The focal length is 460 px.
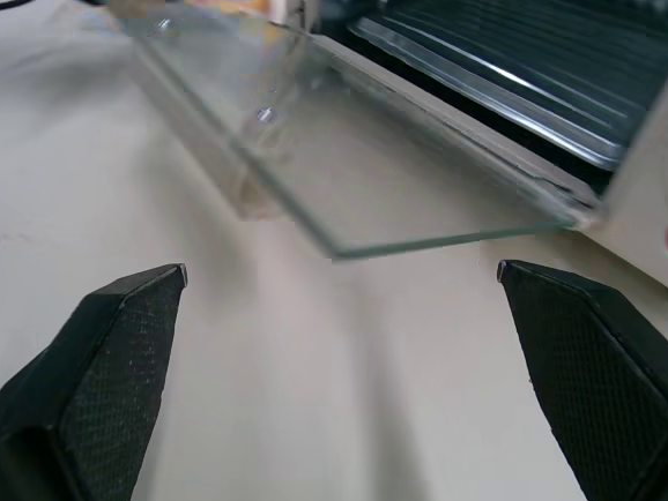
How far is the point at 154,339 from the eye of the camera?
8.5cm

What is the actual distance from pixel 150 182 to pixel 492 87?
206mm

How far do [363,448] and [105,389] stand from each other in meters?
0.11

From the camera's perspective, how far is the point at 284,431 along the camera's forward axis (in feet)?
0.53

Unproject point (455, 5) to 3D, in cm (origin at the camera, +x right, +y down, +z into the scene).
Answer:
(9.9, -20.0, 36.5)

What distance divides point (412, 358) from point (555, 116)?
161mm

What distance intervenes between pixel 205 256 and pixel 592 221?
0.18 m

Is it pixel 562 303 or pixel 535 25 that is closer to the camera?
pixel 562 303

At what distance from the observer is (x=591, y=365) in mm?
72

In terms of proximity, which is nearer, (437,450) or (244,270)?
(437,450)

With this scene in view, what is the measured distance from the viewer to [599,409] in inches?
2.74

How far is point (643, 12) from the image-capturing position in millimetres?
336

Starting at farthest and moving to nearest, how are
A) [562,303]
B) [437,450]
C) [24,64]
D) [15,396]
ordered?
[24,64], [437,450], [562,303], [15,396]

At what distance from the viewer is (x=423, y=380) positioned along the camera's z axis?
17.4cm

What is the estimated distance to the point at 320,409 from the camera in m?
0.17

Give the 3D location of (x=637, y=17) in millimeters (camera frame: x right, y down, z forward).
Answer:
(229, -176, 340)

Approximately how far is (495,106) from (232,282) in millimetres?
173

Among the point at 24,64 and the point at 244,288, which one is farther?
the point at 24,64

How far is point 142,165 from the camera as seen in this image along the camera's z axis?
26.3 centimetres

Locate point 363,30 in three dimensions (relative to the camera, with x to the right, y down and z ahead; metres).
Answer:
(0.021, -0.158, 0.322)

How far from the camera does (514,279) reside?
100mm

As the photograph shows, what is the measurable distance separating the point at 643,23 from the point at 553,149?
7.62 inches

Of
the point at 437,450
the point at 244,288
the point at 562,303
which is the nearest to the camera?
the point at 562,303
